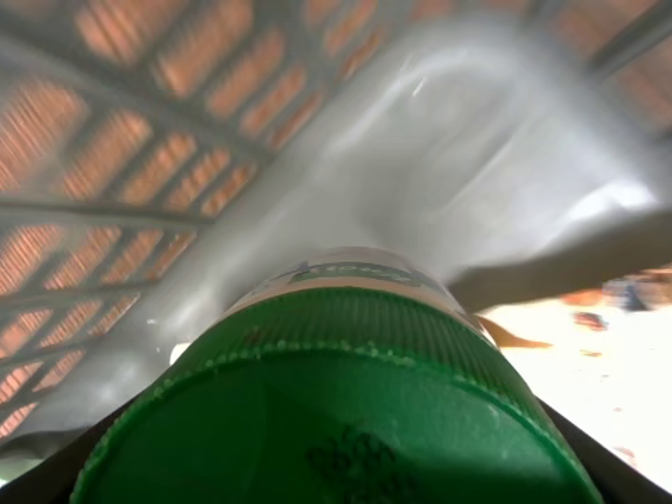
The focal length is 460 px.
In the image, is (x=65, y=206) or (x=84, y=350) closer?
(x=65, y=206)

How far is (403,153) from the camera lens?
18.2cm

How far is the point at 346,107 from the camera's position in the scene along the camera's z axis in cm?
17.6

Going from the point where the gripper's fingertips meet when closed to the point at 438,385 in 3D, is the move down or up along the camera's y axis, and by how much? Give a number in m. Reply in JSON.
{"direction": "up", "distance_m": 0.018}

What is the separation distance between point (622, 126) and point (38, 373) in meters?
0.241

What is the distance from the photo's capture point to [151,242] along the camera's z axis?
161 mm

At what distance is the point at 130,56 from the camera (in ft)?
0.302

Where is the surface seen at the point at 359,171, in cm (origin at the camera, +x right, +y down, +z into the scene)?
(0.9, -3.3, 18.5)

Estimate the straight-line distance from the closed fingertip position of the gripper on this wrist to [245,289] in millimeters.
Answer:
111

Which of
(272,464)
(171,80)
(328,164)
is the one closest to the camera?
(272,464)

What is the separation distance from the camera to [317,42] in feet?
0.451

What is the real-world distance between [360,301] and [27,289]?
10.9 centimetres

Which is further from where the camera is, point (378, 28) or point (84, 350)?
point (84, 350)

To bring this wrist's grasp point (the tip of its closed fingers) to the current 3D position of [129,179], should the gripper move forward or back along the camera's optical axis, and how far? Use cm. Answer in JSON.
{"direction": "forward", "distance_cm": 2.8}

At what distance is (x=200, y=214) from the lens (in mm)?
172

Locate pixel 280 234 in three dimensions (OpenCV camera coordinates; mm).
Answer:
(-23, -7, 192)

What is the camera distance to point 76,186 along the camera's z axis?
0.110 meters

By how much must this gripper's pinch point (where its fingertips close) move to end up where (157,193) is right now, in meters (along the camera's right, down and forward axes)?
(-0.054, -0.052, 0.044)

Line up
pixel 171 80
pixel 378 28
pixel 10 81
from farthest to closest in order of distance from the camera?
1. pixel 378 28
2. pixel 171 80
3. pixel 10 81

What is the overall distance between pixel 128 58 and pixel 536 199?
5.90 inches

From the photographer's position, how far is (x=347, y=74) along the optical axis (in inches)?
6.54

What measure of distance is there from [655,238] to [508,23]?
9.8cm

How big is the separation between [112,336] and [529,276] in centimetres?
18.0

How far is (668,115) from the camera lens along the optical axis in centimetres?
14.3

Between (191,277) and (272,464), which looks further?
(191,277)

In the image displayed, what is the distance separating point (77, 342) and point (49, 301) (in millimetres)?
47

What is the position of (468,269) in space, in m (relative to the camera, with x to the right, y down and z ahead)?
(0.054, 0.007, 0.185)
